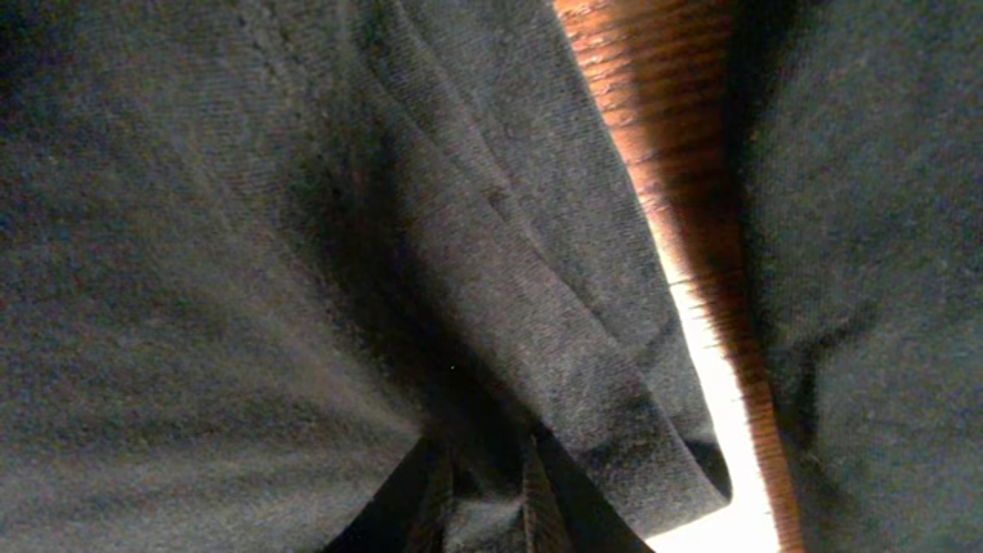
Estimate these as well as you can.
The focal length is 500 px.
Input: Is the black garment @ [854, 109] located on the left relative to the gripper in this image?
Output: no
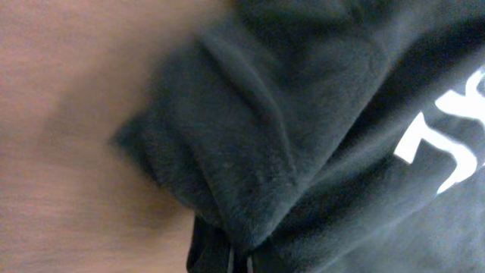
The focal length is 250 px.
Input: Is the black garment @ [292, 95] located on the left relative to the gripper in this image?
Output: no
